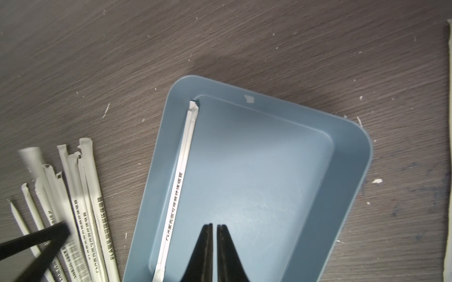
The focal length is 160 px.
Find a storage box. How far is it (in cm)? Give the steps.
Pixel: (352, 170)
Opposite edges: (148, 175), (344, 223)
Span in the image = sqrt((344 - 148)^2 + (223 - 175)^2) = 202 px
Actual span: about 18.6 cm
Distance = focal length * actual span / span in the image = 160 * 18.6 / 202 = 14.7 cm
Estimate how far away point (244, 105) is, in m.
0.17
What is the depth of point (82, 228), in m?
0.25
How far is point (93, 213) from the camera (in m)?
0.25
